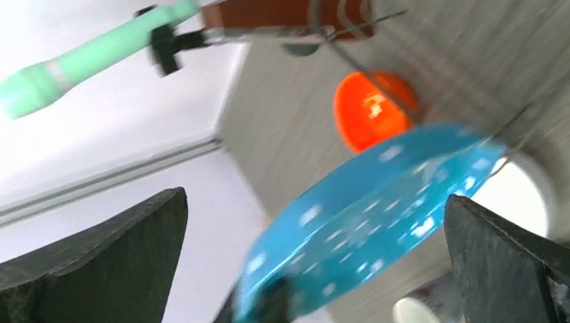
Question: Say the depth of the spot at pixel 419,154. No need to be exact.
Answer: The depth is 22 centimetres.

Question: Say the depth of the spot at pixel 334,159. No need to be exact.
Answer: The depth is 71 centimetres.

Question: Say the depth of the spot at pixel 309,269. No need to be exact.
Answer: The depth is 30 centimetres.

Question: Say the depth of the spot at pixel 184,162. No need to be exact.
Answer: The depth is 106 centimetres.

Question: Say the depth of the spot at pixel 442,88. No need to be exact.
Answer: The depth is 50 centimetres.

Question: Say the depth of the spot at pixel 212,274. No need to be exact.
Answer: The depth is 96 centimetres.

